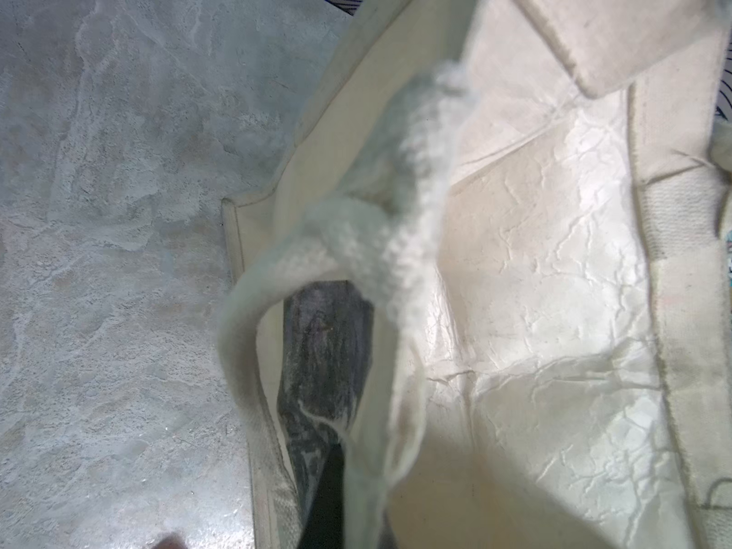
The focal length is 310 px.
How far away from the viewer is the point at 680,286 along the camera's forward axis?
0.222 meters

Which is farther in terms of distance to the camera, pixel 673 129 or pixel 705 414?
pixel 705 414

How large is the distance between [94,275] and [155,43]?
216mm

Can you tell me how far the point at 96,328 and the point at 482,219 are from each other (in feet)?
1.007

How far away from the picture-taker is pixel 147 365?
0.236 m

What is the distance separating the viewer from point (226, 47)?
1.047 ft

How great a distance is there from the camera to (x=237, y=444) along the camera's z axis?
26.1cm

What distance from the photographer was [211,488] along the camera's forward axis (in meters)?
0.245

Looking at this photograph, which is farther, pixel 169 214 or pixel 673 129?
pixel 169 214

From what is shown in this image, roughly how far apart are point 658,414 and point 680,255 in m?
0.105

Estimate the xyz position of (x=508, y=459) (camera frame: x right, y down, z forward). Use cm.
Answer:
(11.2, 13.7, 25.1)

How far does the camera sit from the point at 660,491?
22.3cm

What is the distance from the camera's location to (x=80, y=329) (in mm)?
219

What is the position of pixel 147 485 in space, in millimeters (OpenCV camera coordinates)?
(-172, 155, 224)

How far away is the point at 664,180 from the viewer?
8.00 inches

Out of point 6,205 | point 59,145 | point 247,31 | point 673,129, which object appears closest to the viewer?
point 673,129

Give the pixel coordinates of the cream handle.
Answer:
[384, 223]

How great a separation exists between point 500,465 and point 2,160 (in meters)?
0.446
